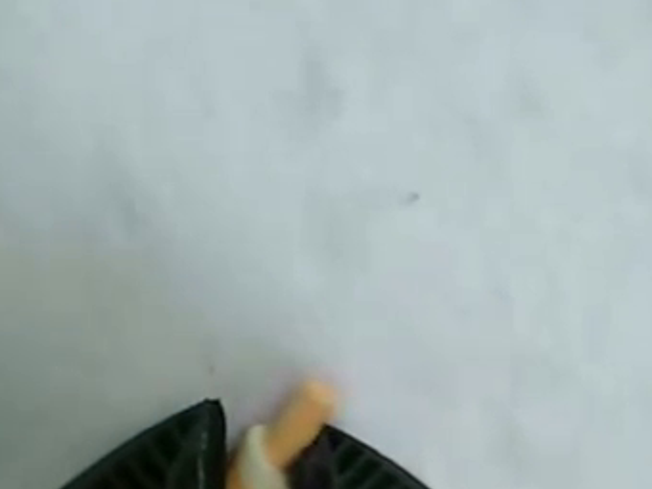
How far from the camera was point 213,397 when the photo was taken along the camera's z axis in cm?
13.1

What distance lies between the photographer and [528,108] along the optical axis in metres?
0.120

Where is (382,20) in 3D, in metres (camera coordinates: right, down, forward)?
(0.007, -0.030, 0.118)

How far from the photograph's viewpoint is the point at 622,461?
0.133 meters

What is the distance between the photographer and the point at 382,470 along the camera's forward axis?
114 mm

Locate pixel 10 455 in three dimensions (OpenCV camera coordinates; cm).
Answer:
(-4.9, 3.3, 13.1)

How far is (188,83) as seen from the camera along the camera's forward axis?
0.119 m

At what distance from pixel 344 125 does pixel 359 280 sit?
22 mm

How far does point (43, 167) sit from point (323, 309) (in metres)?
0.045

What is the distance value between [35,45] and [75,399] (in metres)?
0.052

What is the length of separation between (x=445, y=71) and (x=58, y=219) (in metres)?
0.058

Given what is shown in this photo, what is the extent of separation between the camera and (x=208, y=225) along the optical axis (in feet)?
0.405

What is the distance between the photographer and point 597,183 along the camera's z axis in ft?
0.403

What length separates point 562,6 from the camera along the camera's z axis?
0.385 ft

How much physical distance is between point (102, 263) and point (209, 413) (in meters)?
0.027

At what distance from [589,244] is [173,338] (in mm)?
62

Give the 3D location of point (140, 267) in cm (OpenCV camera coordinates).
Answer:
(-2.7, 0.3, 12.5)

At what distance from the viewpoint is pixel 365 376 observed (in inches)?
5.12
